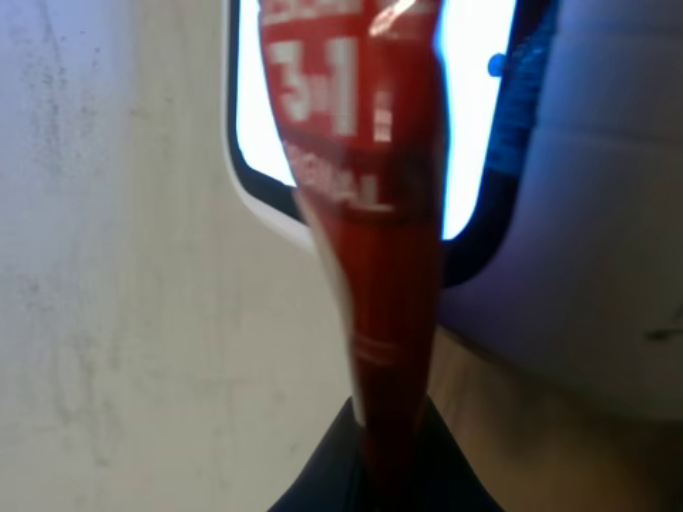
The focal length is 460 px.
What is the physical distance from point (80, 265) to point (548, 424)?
0.589 feet

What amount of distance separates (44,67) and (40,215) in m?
0.052

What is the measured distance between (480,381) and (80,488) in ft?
0.705

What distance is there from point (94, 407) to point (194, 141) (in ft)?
0.451

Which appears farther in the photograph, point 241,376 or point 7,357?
point 241,376

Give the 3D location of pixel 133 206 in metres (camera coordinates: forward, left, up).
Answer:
(0.182, 0.078, 0.019)

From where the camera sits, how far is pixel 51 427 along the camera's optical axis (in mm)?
225

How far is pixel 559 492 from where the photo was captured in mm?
133

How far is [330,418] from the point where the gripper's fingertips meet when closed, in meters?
0.186

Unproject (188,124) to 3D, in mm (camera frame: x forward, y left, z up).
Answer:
(172, 54, 47)

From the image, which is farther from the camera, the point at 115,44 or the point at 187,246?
the point at 187,246

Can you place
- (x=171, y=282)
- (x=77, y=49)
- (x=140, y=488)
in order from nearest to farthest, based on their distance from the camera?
(x=77, y=49) → (x=171, y=282) → (x=140, y=488)

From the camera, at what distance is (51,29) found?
149 mm

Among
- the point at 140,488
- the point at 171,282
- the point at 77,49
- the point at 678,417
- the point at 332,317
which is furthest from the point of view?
the point at 140,488

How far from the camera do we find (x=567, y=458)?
129 millimetres

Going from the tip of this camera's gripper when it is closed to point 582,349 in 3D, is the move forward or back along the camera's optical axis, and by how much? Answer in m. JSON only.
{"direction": "back", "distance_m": 0.039}

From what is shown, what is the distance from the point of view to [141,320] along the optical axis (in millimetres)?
208

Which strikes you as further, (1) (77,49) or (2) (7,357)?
(2) (7,357)

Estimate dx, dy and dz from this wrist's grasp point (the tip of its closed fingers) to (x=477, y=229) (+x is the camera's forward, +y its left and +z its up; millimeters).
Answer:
(-34, -10, 37)

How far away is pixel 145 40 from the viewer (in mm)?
156

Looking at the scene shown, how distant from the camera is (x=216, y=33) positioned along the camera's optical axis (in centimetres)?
15.8

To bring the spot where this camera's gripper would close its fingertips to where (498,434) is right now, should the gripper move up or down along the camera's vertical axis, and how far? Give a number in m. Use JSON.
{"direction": "down", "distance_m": 0.030}

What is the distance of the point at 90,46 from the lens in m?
0.153

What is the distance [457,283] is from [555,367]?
0.017 metres

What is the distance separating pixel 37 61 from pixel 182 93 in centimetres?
4.2

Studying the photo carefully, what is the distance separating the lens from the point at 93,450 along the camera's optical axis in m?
0.238

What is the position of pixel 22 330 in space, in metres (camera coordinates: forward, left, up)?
(0.197, 0.128, -0.030)
